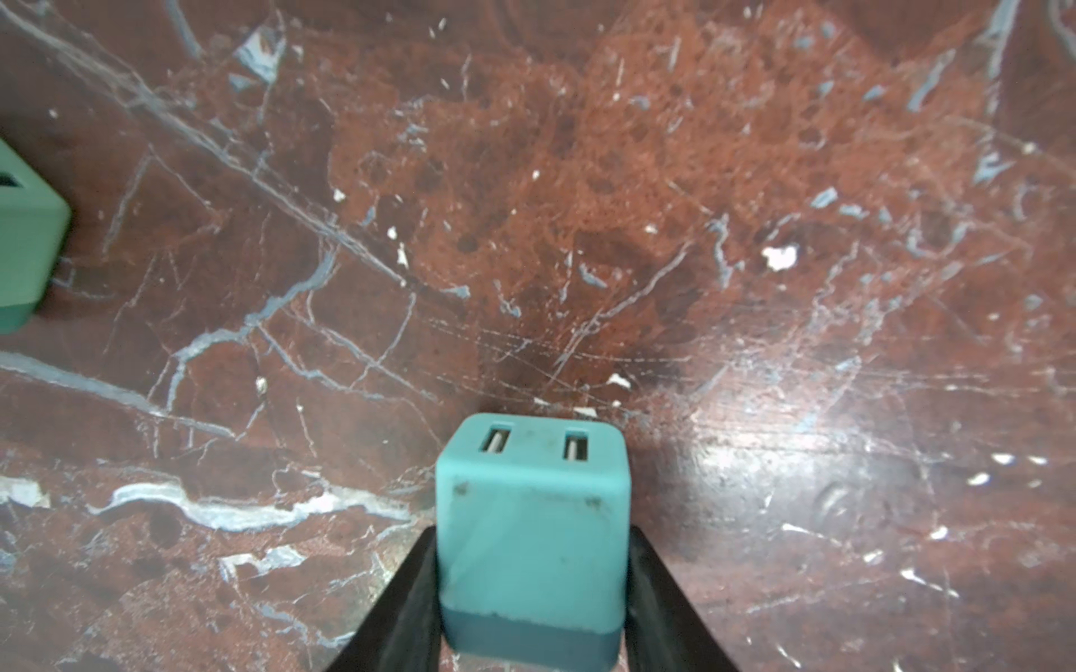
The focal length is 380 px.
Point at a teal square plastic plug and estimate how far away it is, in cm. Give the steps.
Location: (532, 477)
Edge pixels: (437, 538), (627, 547)
Size in the image = √((627 - 437)² + (547 - 538)²) = 190 px
Physical size ≈ 3.9 cm
Distance from the camera = focal length × physical size / size in the image = 380 × 3.9 / 190 = 7.8 cm
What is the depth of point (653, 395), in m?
0.092
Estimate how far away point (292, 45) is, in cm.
8.6
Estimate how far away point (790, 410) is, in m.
0.087
